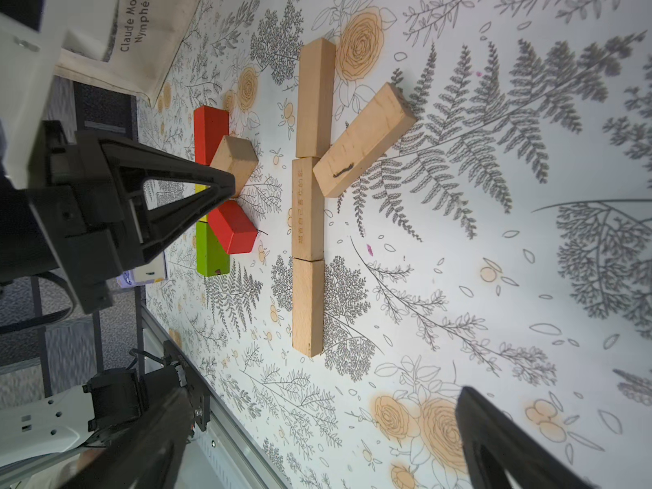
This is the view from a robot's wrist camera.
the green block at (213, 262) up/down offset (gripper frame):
3 in down
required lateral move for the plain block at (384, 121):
Right
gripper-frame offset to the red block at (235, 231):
3 in to the left; 1 in down; 8 in forward
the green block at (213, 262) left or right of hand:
Left
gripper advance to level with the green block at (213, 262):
9 in
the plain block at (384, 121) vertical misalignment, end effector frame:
3 in up
